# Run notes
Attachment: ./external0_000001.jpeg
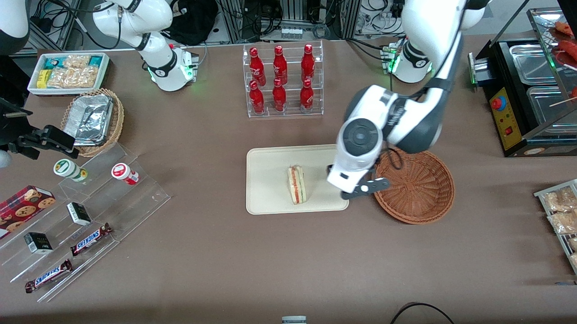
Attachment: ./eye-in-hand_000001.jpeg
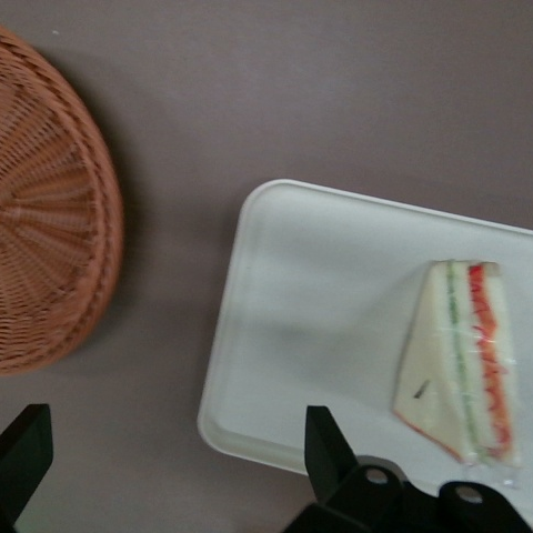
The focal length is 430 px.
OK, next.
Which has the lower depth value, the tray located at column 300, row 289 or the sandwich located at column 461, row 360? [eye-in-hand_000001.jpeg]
The sandwich, it seems.
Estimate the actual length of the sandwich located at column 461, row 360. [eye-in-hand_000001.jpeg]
That's around 14.5 cm.
